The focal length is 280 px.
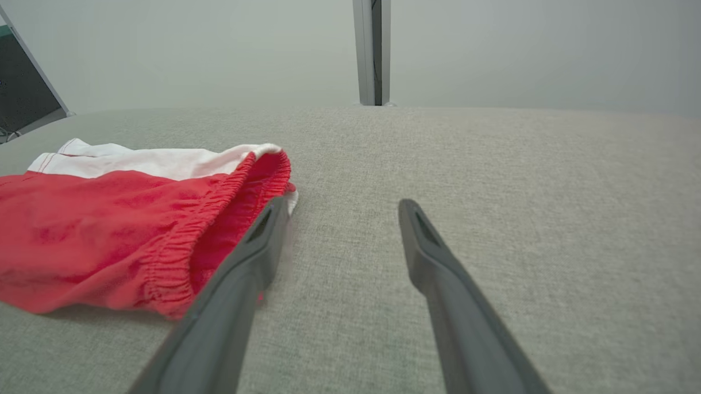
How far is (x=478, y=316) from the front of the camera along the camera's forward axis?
0.067 meters

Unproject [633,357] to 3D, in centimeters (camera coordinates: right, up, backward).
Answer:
(12.3, -7.0, -11.7)

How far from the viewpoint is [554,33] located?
50.0 centimetres

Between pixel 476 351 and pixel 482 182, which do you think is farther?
pixel 482 182

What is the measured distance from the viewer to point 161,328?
0.480ft

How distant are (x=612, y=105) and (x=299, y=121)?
63.3 centimetres

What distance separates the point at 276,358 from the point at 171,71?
82.3 centimetres

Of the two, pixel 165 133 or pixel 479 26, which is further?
pixel 479 26

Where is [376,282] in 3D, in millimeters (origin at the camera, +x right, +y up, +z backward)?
(14, -47, -155)

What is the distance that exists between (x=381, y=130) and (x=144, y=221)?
22.3 cm

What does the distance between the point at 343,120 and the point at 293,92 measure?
411 millimetres

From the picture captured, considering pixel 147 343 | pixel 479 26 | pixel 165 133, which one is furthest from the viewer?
pixel 479 26

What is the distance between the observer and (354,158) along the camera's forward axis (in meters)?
0.253

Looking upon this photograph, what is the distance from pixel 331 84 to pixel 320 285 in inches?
22.98

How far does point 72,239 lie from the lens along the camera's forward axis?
180mm

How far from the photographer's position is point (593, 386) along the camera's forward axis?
0.112m

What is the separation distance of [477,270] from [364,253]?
2.50 inches

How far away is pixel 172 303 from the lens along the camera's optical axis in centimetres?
13.1

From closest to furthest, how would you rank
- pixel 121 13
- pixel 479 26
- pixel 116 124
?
pixel 116 124 < pixel 479 26 < pixel 121 13

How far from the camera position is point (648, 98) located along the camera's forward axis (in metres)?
0.525

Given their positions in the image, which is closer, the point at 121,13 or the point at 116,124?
the point at 116,124

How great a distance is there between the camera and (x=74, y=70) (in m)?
0.760

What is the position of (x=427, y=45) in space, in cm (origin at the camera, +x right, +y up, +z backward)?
(15.7, 30.8, -56.3)
